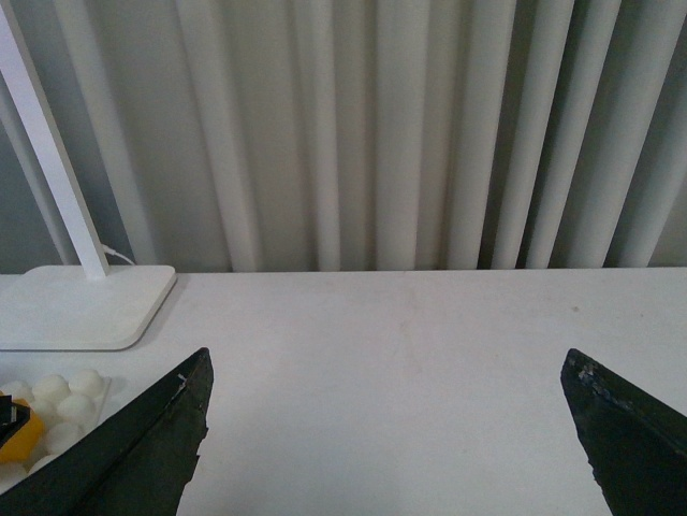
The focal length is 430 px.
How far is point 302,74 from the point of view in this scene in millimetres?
513

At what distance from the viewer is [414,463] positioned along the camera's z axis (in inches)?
13.41

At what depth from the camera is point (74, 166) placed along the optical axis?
58.6cm

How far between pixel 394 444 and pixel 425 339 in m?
0.144

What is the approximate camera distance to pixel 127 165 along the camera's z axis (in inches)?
22.25

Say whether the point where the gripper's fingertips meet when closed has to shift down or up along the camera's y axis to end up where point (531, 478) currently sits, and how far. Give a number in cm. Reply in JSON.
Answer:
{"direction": "down", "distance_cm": 14.3}

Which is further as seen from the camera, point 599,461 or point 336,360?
point 336,360

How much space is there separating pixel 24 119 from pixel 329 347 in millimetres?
398

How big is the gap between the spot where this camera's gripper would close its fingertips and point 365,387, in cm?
32.8

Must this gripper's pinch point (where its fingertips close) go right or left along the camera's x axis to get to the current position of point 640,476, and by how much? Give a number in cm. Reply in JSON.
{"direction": "right", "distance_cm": 4.6}

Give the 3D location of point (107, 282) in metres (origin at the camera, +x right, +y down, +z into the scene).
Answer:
(-0.309, 0.025, 0.556)

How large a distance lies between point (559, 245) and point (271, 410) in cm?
47.8

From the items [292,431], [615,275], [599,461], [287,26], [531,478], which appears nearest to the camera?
[599,461]

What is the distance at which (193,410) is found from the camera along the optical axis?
88 millimetres

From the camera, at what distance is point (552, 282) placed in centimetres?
56.7

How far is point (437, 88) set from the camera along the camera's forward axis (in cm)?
51.8

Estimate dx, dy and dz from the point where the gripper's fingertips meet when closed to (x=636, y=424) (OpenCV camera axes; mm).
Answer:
(45, 7, -24)

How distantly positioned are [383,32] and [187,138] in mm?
286

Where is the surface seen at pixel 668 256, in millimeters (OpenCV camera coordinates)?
(475, -10, 620)

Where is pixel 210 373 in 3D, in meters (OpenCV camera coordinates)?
(-0.031, 0.026, 0.100)

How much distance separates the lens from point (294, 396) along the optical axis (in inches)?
15.99

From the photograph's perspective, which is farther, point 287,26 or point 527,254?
point 527,254

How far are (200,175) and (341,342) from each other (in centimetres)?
31.7

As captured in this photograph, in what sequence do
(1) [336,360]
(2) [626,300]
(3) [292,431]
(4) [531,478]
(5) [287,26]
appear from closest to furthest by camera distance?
(4) [531,478] → (3) [292,431] → (1) [336,360] → (5) [287,26] → (2) [626,300]

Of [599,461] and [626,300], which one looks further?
[626,300]

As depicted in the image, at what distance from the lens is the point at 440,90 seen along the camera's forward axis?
52.1 cm

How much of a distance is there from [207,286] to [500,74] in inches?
17.69
